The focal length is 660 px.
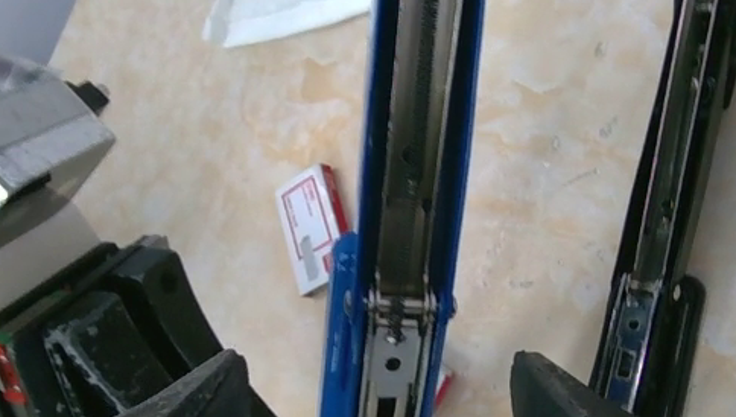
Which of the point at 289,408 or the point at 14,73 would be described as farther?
the point at 289,408

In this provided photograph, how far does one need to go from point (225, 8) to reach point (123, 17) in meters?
0.146

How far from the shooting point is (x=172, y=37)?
0.525 metres

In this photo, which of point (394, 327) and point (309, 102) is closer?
point (394, 327)

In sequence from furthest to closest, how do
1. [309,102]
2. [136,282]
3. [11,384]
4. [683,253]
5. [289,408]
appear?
1. [309,102]
2. [289,408]
3. [683,253]
4. [136,282]
5. [11,384]

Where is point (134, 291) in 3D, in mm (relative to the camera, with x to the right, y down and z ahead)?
(-72, 26, 204)

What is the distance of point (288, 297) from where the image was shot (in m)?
0.401

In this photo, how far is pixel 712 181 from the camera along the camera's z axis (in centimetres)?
26.6

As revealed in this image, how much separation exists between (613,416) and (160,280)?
0.154 metres

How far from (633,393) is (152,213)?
374mm

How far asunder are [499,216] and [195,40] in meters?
0.294

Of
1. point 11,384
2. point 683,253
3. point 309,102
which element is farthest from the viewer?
point 309,102

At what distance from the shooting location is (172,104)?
0.510 m

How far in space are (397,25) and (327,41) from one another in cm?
30.6

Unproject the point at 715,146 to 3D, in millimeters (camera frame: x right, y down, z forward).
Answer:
(139, -25, 259)

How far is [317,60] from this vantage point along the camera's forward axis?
1.385 ft

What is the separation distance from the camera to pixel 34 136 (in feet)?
0.552

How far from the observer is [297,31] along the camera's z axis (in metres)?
0.435

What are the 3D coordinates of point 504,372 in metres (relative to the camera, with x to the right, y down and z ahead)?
(0.065, 0.078, 0.305)

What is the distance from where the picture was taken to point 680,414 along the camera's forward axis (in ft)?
0.824

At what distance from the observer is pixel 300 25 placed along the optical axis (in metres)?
0.434

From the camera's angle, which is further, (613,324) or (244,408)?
(613,324)

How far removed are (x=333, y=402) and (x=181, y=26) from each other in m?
0.413
